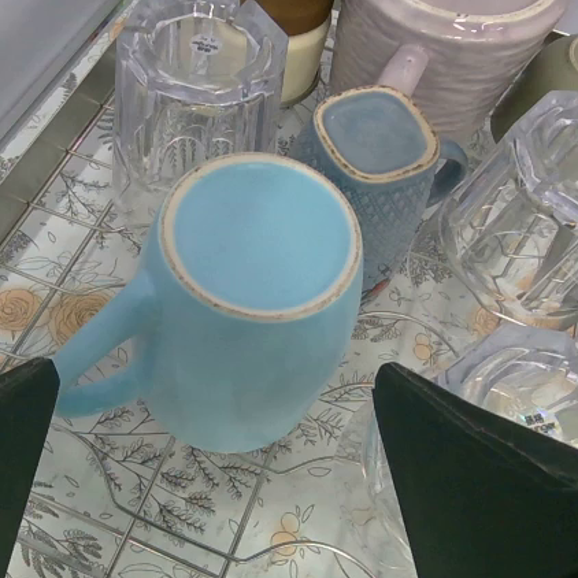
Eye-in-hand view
- Trimming a strip off just one side edge, which side, right or left, would you crop to cut out the grey-blue mug at (370, 140) but keep the light blue mug at (239, 307)?
Options: right | left
- right
- To separate the light blue mug at (239, 307) from the grey-blue mug at (370, 140) by inserting the gripper between them, on which side of the light blue mug at (239, 307) does it enter in the image, left or right?
Options: left | right
- right
